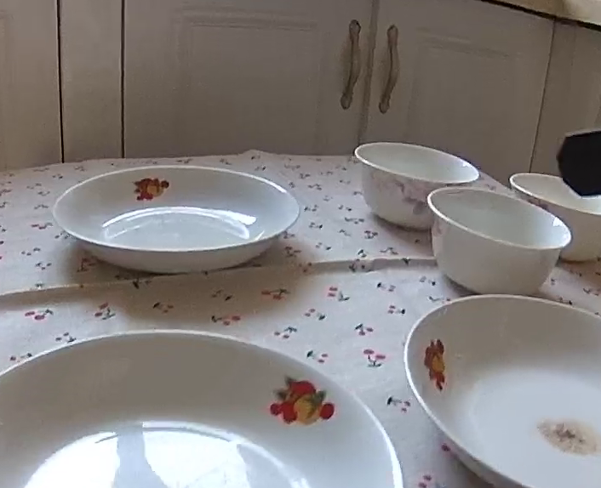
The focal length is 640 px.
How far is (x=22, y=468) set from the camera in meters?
0.23

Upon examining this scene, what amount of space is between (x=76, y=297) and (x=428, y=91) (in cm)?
79.7

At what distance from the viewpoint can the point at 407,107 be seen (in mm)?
1027

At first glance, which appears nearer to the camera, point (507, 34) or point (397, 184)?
point (397, 184)

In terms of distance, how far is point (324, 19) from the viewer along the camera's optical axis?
924 millimetres

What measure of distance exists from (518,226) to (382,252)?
0.364ft

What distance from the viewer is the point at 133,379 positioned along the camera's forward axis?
0.28m

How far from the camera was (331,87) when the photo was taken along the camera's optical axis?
0.97 m

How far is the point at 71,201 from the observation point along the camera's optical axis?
463mm

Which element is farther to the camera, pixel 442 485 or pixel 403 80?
pixel 403 80

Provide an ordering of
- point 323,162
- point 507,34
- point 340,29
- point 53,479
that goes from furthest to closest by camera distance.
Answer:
point 507,34
point 340,29
point 323,162
point 53,479

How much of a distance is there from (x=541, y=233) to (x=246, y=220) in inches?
9.14

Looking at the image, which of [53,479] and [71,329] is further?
[71,329]

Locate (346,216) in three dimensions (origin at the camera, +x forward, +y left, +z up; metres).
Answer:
(0.561, -0.041, 0.025)

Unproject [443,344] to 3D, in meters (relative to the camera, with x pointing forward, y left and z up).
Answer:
(0.334, -0.078, -0.052)

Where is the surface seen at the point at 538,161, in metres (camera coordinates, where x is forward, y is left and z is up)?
(1.156, -0.456, 0.172)

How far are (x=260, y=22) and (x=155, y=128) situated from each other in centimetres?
22.0

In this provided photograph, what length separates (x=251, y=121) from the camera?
0.95 meters

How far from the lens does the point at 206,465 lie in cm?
25.0

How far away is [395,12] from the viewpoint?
3.121 feet

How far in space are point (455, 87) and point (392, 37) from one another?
0.15 m

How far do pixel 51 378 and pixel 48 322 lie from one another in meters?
0.10

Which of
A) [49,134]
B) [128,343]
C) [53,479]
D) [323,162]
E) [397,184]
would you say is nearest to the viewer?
[53,479]
